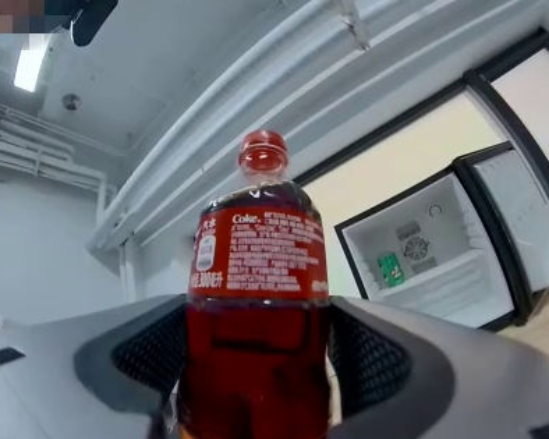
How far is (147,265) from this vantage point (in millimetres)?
2091

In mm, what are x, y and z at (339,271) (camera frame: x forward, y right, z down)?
(1347, 423, 340)

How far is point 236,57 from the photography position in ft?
4.938

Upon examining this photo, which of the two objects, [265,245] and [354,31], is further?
[354,31]

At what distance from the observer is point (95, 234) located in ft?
5.652

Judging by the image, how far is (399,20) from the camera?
2.325ft

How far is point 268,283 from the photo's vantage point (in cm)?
6.9

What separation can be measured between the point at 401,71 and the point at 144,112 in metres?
2.559

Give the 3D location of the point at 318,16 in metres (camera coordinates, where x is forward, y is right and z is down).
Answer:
(0.644, 0.202, -0.848)

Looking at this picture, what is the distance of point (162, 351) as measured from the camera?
67mm

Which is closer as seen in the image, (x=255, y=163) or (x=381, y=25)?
(x=255, y=163)

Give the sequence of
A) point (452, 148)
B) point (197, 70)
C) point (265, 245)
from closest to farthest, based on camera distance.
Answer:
point (265, 245)
point (452, 148)
point (197, 70)

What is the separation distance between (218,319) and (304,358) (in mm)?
34

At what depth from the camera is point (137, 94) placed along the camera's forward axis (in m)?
1.780

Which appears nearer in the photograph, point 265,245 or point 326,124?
point 265,245

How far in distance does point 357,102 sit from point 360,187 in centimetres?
54.6

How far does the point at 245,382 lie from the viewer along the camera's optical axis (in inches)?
2.60

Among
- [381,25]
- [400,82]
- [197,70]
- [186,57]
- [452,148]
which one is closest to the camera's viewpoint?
[381,25]

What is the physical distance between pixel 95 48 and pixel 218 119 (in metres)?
1.666

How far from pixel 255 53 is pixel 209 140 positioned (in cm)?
58.0

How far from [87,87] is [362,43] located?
8.453 ft

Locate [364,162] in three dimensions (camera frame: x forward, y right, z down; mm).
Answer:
(1351, 620, -381)

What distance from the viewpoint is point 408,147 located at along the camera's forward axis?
1.192 metres
